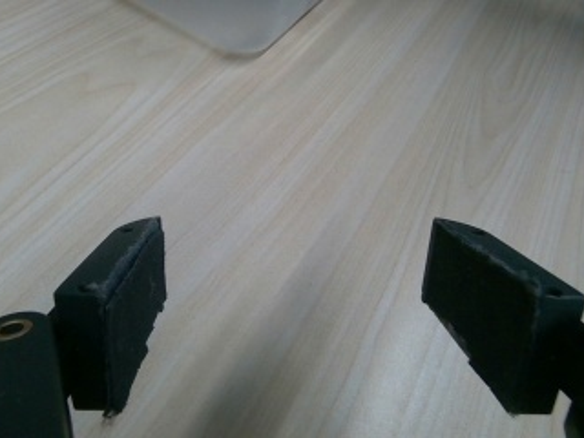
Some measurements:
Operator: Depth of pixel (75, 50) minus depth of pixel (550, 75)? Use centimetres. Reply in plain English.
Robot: That's about -8.6 cm.
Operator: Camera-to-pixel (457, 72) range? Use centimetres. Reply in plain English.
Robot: I'd estimate 25.8 cm.
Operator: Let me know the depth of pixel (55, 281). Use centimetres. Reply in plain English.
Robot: Maybe 13.3 cm.
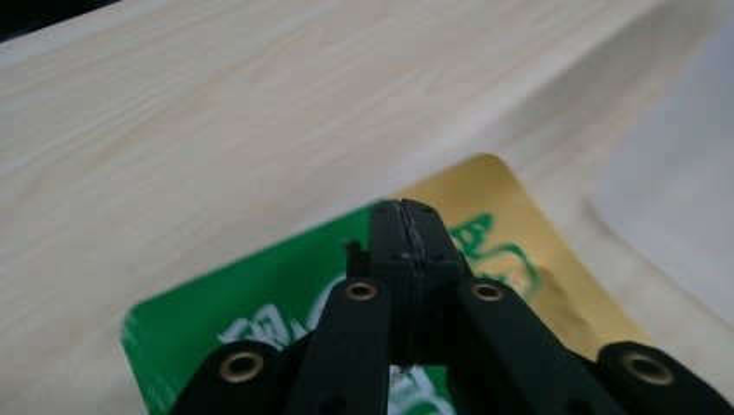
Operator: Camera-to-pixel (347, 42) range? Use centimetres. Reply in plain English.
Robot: I'd estimate 22.3 cm.
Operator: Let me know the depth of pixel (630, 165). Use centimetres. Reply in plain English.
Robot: Maybe 18.2 cm.
